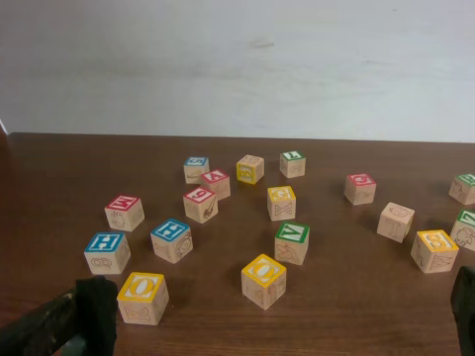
What's the depth to the yellow-faced cube at (435, 248) in m?
0.321 meters.

how much to nudge the hand left or right for the yellow-faced cube at (435, 248)
I need it in m.
0.163 meters to the right.

